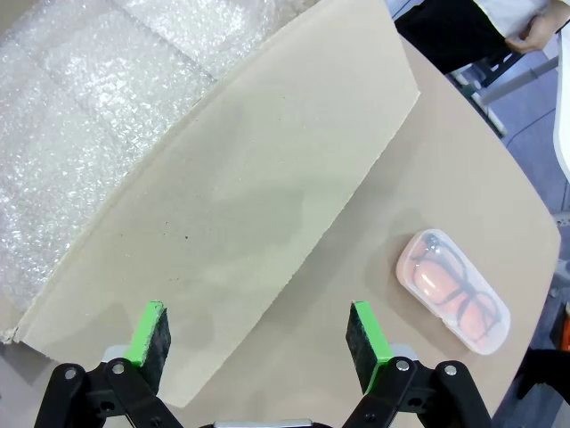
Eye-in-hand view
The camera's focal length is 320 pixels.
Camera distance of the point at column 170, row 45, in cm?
~23 centimeters

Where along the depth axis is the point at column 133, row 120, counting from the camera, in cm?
~22 centimeters

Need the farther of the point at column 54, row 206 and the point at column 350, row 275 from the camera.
The point at column 350, row 275

